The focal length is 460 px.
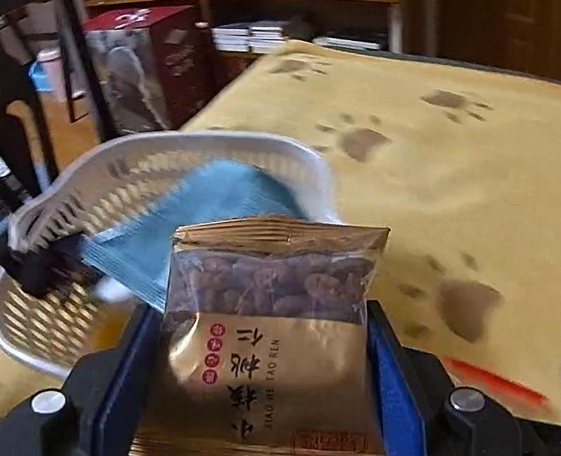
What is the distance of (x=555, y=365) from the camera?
214mm

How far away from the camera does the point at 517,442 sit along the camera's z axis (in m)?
0.065

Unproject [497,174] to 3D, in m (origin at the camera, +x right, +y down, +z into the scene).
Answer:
(0.170, -0.039, 0.329)

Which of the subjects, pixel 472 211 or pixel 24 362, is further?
pixel 472 211

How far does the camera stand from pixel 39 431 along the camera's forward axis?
0.066m

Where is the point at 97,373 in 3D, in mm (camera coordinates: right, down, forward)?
(-37, 31, 86)

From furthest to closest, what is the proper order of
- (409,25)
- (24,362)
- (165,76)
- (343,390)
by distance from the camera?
(165,76) > (409,25) > (24,362) > (343,390)

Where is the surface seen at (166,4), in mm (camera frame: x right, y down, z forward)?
(-501, -988, 1819)

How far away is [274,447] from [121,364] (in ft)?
0.128

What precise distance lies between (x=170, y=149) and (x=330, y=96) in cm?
19.8

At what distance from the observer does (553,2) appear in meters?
1.208

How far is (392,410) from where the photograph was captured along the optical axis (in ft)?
0.293

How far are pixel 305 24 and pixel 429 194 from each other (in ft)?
5.082

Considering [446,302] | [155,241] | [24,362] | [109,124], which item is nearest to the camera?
[24,362]

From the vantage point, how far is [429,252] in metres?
0.287

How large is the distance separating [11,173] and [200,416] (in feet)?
2.310

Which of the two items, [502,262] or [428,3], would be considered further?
[428,3]

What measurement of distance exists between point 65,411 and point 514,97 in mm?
462

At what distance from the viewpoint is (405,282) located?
0.896 feet

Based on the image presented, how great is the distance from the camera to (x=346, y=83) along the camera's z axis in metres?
0.440

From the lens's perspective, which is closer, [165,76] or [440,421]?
[440,421]

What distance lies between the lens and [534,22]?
1.292 meters

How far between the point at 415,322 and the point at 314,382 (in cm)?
16.7
